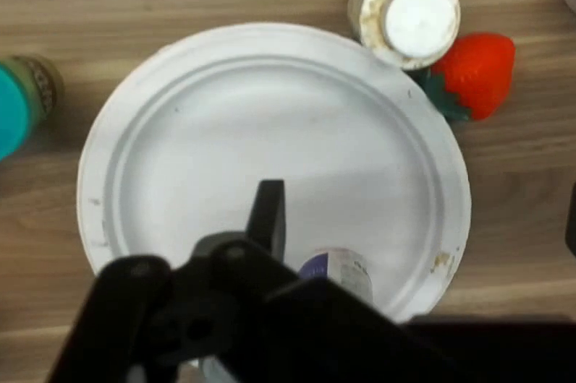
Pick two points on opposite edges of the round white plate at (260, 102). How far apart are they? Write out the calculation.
Physical size ~ 20.8 cm
Edge pixels: (91, 131), (468, 192)
Size in pixels = sqrt((468 - 91)**2 + (192 - 131)**2) = 382 px
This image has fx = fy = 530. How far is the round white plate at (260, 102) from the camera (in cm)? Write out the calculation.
Depth = focal length * physical size / size in pixels = 530 * 20.8 / 382 = 28.9 cm
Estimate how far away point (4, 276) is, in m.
0.324
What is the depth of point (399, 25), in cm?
19.5
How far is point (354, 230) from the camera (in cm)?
32.2
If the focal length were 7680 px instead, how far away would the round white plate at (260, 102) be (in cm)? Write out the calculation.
Depth = focal length * physical size / size in pixels = 7680 * 20.8 / 382 = 418.2 cm
